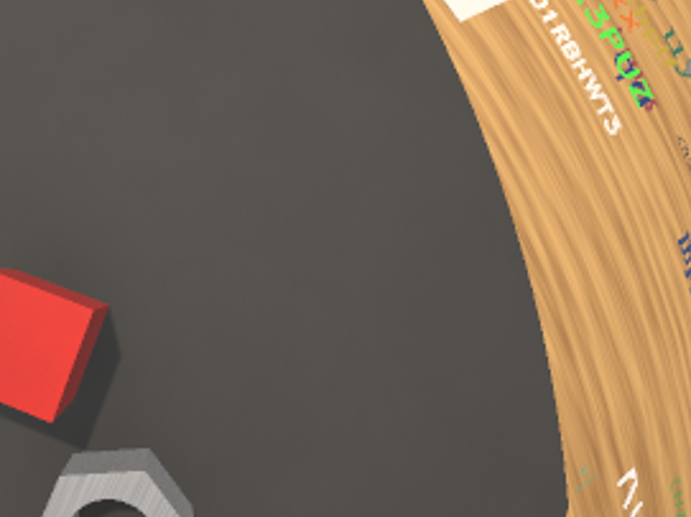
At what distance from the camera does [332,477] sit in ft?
0.522

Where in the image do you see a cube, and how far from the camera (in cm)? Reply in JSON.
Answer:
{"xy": [26, 342], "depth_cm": 11.1}

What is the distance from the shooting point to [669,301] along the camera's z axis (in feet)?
0.662

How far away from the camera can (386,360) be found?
0.542ft

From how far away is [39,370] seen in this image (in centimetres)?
11.1

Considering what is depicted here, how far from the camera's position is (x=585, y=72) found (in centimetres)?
19.4

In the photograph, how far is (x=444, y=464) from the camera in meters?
0.170

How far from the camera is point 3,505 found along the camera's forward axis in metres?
0.130
